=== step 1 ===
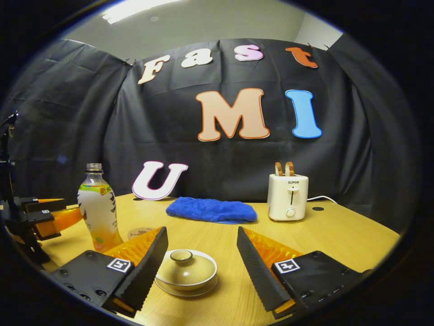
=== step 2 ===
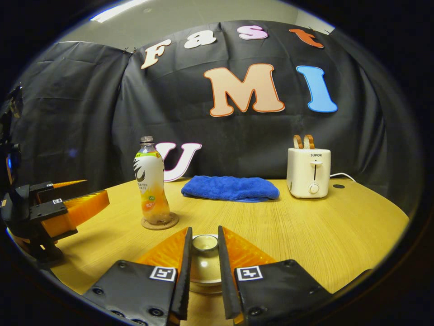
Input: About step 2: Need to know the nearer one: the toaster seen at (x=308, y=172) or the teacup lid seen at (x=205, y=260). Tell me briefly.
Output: That would be the teacup lid.
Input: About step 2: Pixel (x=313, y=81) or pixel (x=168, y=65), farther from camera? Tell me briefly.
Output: Pixel (x=168, y=65) is more distant.
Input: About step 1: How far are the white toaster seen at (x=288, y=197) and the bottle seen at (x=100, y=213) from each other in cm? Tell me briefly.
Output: Close to 48.4 centimetres.
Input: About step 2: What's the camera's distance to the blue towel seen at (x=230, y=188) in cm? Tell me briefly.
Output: It's roughly 48.7 centimetres from the lens.
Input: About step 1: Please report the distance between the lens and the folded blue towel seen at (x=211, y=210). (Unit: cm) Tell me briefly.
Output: About 50.0 centimetres.
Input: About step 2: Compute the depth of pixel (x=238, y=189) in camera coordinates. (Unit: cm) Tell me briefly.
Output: 47.4 centimetres, roughly.
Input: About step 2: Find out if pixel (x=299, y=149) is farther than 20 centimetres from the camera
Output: Yes
